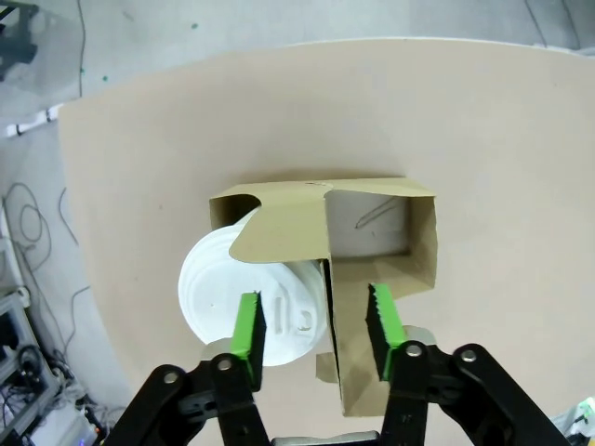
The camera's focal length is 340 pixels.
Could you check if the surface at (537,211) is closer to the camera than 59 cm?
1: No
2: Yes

2

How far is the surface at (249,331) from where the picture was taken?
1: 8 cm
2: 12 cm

2

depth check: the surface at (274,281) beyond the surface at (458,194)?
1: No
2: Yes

1

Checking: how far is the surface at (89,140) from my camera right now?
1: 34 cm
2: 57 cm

1

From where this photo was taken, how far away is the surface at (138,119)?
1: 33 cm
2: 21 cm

1

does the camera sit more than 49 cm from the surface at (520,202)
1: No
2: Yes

1

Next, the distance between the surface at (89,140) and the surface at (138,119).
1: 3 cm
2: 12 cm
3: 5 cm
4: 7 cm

4

